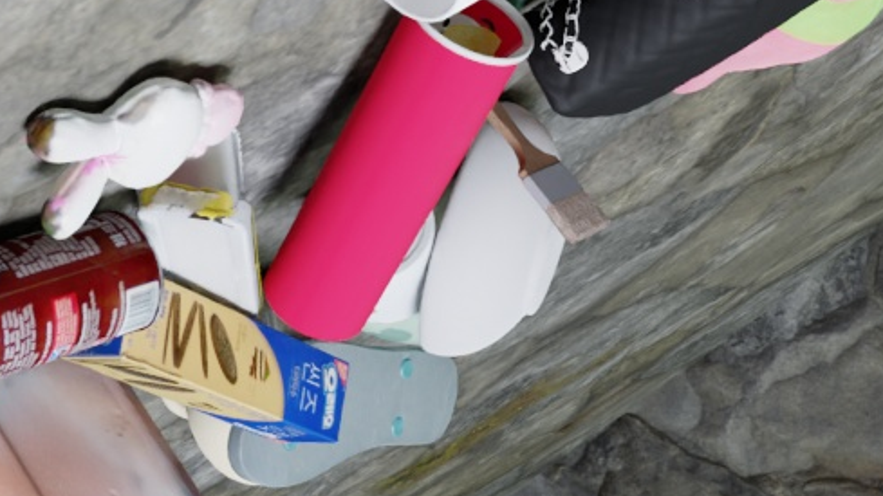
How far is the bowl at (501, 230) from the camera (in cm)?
110.8
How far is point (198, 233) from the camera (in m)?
0.93
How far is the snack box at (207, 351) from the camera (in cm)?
100.1
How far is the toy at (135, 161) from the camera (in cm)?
80.6
